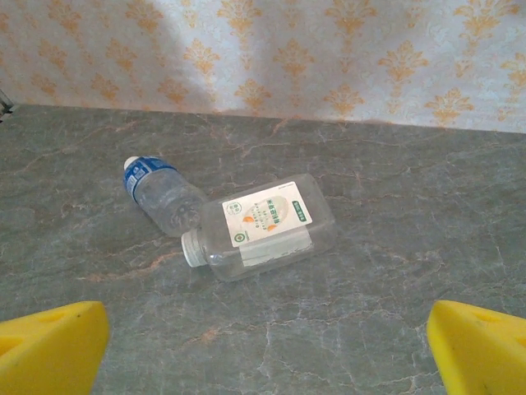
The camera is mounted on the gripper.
Horizontally in the photo, is the path from the blue-labelled bottle at (161,192) to the flat-sided bottle at (267,227) to the right or to the left?
Answer:
right
Would the fingertips undershoot the flat-sided bottle at (267,227) if the gripper advanced 10 centimetres?
Answer:
Yes
Moving the gripper 40 centimetres ahead, are its fingertips carried past the blue-labelled bottle at (161,192)?
Answer:
Yes
